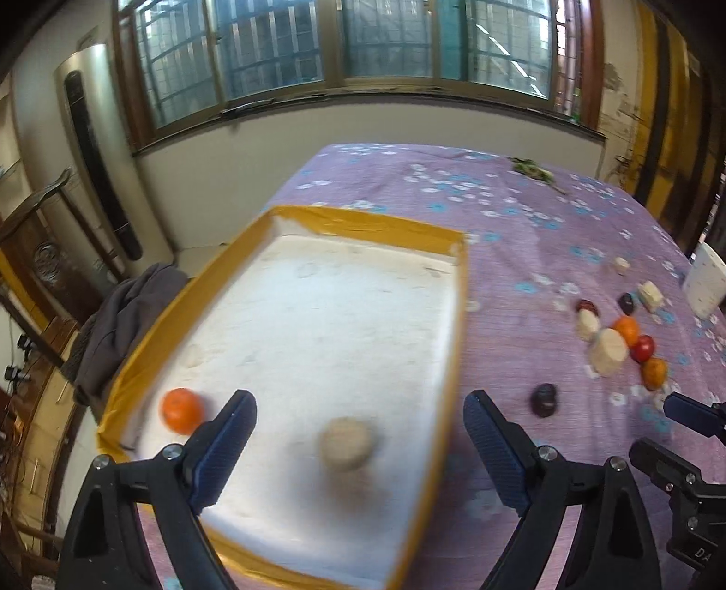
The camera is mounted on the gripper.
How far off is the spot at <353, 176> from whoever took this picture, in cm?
48.0 centimeters
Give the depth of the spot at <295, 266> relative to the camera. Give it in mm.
299 millimeters
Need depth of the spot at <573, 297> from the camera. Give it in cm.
25.2 centimeters
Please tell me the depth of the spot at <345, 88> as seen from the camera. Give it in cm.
109.7 centimeters
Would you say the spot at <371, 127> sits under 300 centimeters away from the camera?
yes
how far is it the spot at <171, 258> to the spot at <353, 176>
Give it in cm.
173.0 centimeters
